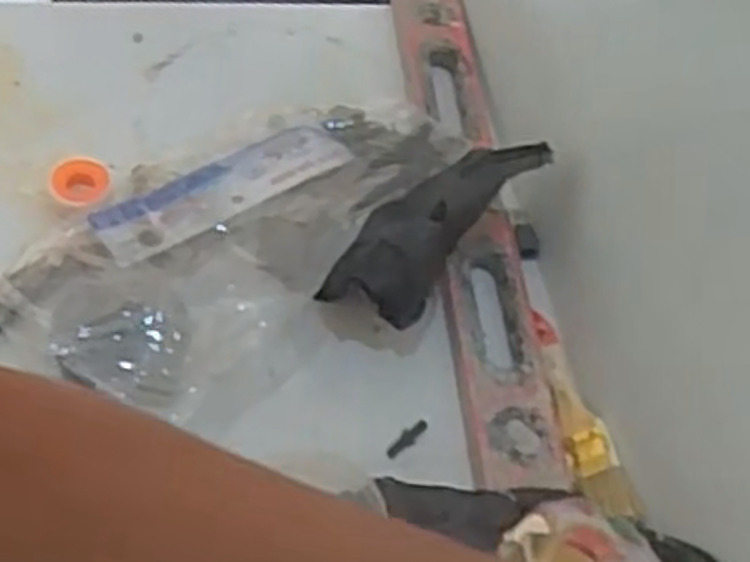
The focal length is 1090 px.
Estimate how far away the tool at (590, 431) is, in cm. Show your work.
Opposite edges: (534, 308), (627, 520)
Real span across the line of sight ≈ 17.0 cm
Apparent span = √((627 - 534)² + (520 - 308)²) = 232 px
Depth = focal length × real span / apparent span = 1090 × 17.0 / 232 = 79.9 cm
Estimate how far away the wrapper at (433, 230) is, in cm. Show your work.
Opposite edges: (543, 142), (388, 325)
Real span across the line of sight ≈ 18.1 cm
Apparent span = √((543 - 388)² + (325 - 142)²) = 240 px
Depth = focal length × real span / apparent span = 1090 × 18.1 / 240 = 82.2 cm
